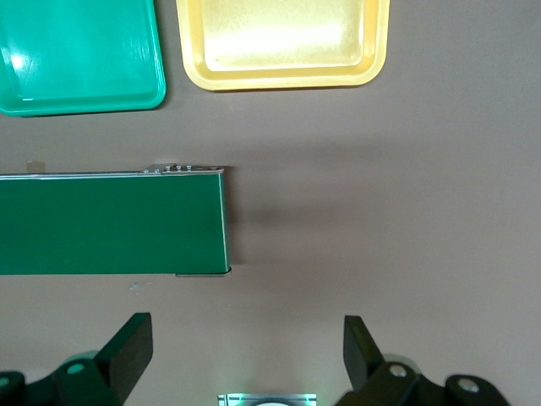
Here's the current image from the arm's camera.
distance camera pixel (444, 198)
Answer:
0.509 meters from the camera.
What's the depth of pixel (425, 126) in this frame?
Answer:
0.475 meters from the camera.
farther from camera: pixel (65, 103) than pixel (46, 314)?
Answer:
Nope.
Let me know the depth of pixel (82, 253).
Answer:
0.479 meters or so.
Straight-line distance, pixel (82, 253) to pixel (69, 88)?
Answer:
About 0.241 meters.
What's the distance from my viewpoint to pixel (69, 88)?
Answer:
That's 0.470 meters.
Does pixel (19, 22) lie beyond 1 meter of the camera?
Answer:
Nope.
